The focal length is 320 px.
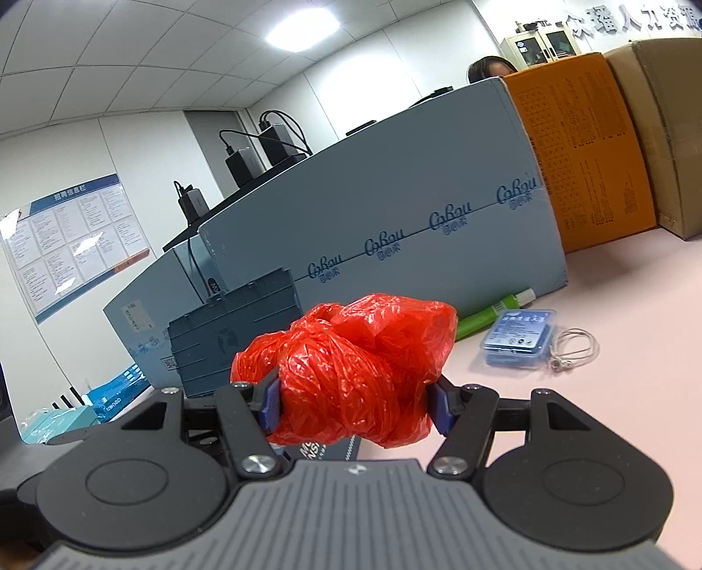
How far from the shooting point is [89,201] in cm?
180.4

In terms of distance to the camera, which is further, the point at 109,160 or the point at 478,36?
the point at 478,36

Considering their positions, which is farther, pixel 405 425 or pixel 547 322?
pixel 547 322

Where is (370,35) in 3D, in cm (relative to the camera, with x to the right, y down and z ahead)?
(20.2, -319.0, 316.4)

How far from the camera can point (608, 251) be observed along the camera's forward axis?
37.3 centimetres

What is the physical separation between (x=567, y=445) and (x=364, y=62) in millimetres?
4360

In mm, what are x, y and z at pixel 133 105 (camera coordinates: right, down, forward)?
(-2070, -1737, 2165)

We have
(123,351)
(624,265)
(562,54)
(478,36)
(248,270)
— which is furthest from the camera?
(478,36)

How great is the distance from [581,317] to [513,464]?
1.088 ft

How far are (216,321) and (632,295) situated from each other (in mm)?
479

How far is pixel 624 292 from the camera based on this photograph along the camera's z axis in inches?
11.26

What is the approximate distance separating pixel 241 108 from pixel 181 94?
4.499ft

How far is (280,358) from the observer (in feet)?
0.405

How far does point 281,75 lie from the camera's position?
11.241 feet

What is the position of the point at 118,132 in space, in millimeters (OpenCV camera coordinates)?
(-2131, -1433, 2115)

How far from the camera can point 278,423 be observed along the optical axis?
107mm

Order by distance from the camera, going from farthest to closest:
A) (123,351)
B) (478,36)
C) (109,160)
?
1. (478,36)
2. (109,160)
3. (123,351)

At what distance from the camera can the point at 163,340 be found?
0.634 m

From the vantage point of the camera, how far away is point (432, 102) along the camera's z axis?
1.031 feet

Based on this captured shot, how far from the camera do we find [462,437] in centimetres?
6.7

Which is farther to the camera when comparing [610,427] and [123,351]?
[123,351]

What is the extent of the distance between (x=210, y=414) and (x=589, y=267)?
47.2cm

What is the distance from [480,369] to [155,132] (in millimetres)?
3478
